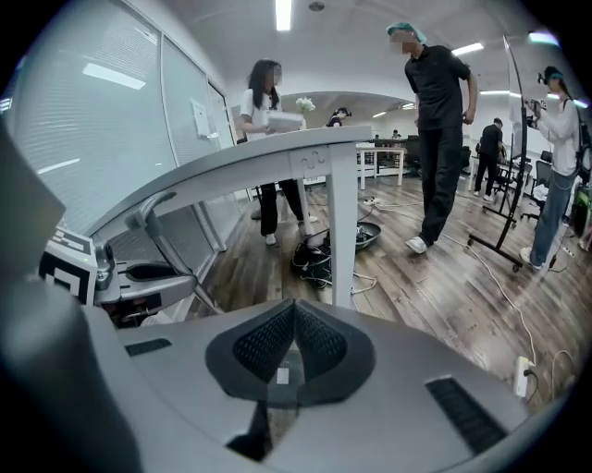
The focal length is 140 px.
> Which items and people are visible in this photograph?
Several people, pale tables, chairs, cables on the floor, ceiling lights and a black gripper are visible.
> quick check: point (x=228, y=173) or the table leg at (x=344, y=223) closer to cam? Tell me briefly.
Point (x=228, y=173) is the nearer one.
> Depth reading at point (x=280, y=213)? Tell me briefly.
About 192.9 centimetres.
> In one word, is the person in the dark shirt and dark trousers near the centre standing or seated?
Standing
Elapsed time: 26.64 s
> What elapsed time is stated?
The stated elapsed time is 26.64 s.
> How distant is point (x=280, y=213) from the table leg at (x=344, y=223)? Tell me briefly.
Around 170.8 centimetres.
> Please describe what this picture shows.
The picture shows a wide-angle view, from behind a dark gripper, of an office-like room with a wooden-looking floor where several people are standing around tables and equipment.
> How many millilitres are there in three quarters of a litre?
There are 750 millilitres in three quarters of a litre.
